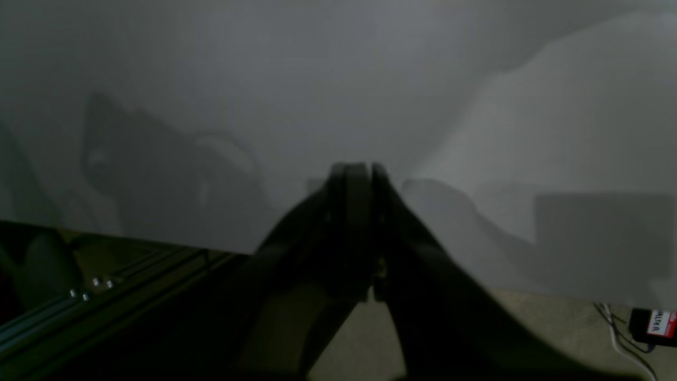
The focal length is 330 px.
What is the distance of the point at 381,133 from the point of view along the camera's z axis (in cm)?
17.2

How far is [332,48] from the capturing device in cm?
17.0

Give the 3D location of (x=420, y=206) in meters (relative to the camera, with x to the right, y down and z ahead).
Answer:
(0.045, 0.009, 0.176)

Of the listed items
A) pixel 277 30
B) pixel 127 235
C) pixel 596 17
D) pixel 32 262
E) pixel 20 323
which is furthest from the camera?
pixel 32 262

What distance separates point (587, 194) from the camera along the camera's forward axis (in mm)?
136

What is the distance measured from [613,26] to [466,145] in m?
0.07

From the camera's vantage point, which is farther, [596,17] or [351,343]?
[351,343]

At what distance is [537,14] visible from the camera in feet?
0.41

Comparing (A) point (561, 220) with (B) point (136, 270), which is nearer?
(A) point (561, 220)

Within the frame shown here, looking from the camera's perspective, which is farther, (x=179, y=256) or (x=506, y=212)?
(x=179, y=256)

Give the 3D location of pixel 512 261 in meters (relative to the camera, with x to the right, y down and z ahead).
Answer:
(0.090, 0.036, 0.161)

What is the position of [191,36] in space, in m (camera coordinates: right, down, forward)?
(-0.092, -0.096, 0.210)

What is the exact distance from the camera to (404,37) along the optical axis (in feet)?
0.50

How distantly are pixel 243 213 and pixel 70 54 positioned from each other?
21.0cm

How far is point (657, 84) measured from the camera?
0.11 meters

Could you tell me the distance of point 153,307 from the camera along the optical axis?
42.4 cm

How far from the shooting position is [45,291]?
763 millimetres

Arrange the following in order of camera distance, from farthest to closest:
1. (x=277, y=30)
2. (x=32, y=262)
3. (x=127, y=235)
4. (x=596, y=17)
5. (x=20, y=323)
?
(x=32, y=262)
(x=20, y=323)
(x=127, y=235)
(x=277, y=30)
(x=596, y=17)

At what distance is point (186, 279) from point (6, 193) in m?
0.21

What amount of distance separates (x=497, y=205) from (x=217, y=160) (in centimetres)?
17.7

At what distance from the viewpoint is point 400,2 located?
0.15m

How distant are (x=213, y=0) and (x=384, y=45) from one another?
0.357ft

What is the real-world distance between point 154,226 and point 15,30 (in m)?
0.25
